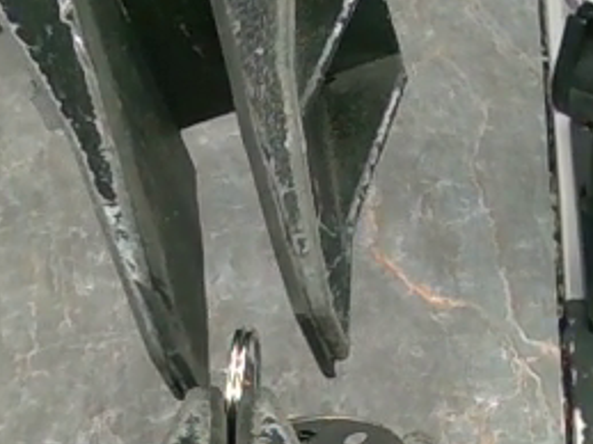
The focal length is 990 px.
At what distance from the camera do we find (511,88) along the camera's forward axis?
2.422 ft

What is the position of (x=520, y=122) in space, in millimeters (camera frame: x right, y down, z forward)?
(156, -69, 709)

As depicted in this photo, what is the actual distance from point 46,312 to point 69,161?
0.496ft

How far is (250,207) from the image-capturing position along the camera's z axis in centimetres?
68.4

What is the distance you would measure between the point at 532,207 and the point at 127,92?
0.52 metres

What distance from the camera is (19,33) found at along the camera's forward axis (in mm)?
152

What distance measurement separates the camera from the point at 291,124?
0.14 meters

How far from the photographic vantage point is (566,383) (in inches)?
21.84

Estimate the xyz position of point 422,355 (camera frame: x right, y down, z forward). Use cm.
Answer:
(7.2, 7.8, 57.6)

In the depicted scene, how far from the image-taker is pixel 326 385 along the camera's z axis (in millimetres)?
571

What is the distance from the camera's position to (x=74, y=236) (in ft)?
2.26

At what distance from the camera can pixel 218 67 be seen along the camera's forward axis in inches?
7.59

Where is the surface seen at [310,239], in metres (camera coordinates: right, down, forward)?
(0.002, 0.003, 0.142)

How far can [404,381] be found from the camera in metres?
0.56

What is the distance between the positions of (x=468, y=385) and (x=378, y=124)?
39.5cm

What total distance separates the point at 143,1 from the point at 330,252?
63 mm
